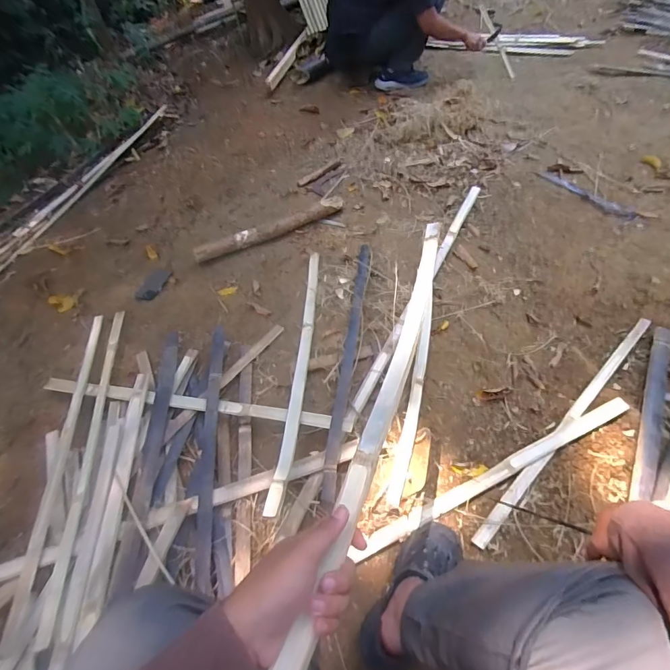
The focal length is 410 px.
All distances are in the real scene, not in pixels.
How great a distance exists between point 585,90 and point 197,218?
203.2 cm

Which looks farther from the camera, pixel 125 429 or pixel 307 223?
pixel 307 223

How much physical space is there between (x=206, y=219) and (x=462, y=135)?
1.158 meters

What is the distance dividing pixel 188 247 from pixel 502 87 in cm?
178.7

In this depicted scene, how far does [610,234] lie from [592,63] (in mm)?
1387

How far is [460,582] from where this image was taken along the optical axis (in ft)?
2.216

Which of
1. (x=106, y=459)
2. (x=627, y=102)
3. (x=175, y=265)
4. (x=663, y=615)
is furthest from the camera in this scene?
(x=627, y=102)

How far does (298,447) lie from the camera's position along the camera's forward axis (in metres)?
1.047

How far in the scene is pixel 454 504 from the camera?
36.77 inches

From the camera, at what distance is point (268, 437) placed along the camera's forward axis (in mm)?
1064

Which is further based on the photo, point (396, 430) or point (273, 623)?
point (396, 430)

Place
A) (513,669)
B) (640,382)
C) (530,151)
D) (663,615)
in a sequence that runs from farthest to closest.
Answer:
(530,151)
(640,382)
(513,669)
(663,615)

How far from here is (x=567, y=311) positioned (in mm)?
1291

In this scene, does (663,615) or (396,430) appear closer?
(663,615)

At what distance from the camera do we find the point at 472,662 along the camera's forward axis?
549 mm

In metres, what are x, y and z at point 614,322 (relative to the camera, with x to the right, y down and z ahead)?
(0.856, -0.038, 1.264)

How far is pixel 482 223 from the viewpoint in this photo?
4.907 feet

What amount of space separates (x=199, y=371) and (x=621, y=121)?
2.139 meters

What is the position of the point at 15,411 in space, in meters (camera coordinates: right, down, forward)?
(-0.903, 0.216, 1.166)

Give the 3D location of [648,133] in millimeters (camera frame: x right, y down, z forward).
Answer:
(1392, -895, 1834)

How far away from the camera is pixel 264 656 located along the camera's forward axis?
13.72 inches

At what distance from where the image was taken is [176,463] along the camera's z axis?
3.385 ft

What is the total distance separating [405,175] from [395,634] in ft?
5.106
